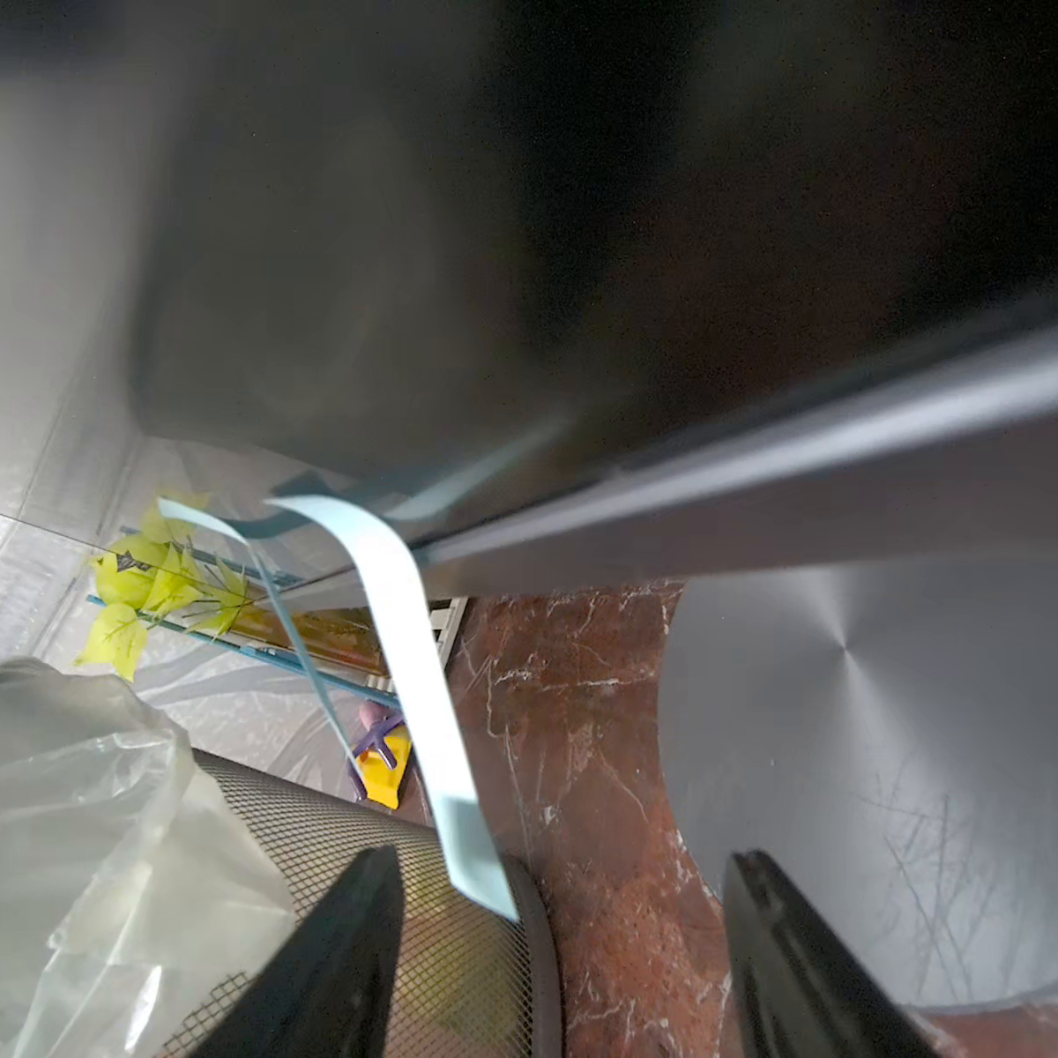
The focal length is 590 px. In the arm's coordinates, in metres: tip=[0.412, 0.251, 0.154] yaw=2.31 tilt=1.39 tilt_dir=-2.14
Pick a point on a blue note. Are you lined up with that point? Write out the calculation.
Blue note: pixel (415, 696)
Going straight down, the gripper lands at: (997, 987)
Gap right in the image ~ 0.003 m
Gap up in the image ~ 0.018 m
Image right, in the arm's axes = (cos(yaw), sin(yaw)) = (cos(2.31), sin(2.31)) = (-0.674, 0.739)
Image up, in the arm's axes = (-sin(yaw), cos(yaw)) = (-0.739, -0.674)
Move = gap right * image right + gap up * image up = 0.003 * (-0.674, 0.739) + 0.018 * (-0.739, -0.674) = (-0.015, -0.010) m
New position = tip + move = (0.412, 0.251) + (-0.015, -0.010) = (0.397, 0.241) m
Length of the move = sqrt((-0.015)**2 + (-0.010)**2) = 0.018 m
Lined up (within 0.02 m)? 0.018 < 0.02, so yes
